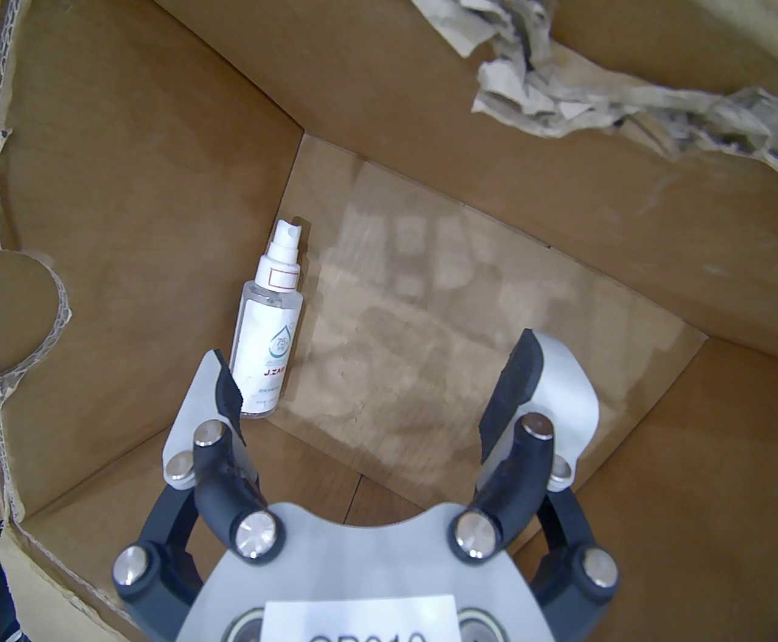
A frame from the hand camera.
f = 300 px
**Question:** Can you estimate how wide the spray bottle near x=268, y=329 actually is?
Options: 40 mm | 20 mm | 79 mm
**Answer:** 40 mm

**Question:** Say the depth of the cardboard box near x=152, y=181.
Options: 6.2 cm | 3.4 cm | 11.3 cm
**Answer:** 11.3 cm

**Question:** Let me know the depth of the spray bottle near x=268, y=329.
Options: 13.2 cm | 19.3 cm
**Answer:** 19.3 cm

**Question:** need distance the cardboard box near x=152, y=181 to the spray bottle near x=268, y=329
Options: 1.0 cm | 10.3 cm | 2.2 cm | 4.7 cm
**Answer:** 10.3 cm

